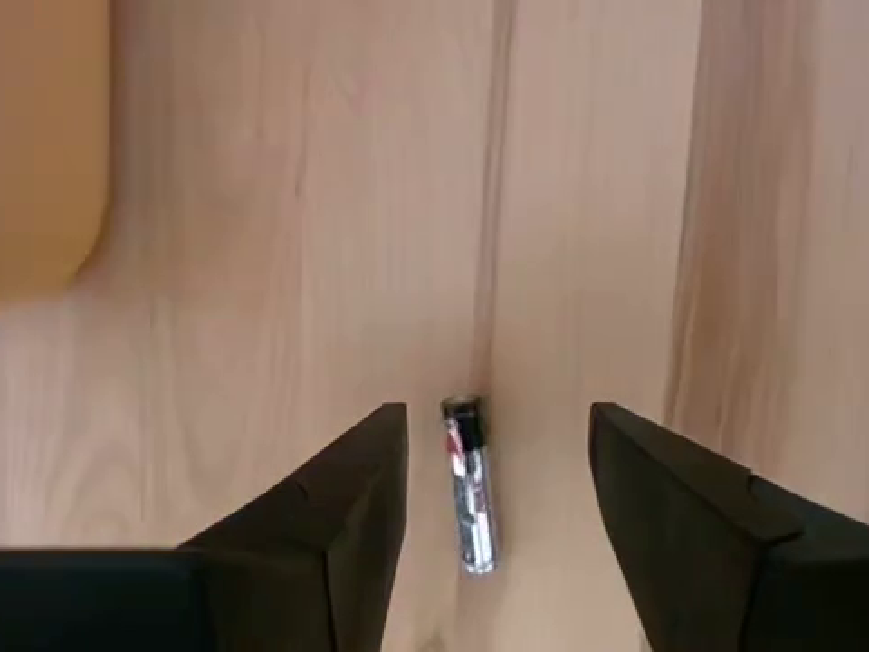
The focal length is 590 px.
Query: What's the image-vertical offset of the loose battery from the gripper's line in the wrist camera?
Result: 3.3 cm down
Query: How far from the camera would you say the loose battery is?
Result: 15.0 cm
Query: Measure the sideways offset of the loose battery from the jaws.
Result: 0.4 cm to the left
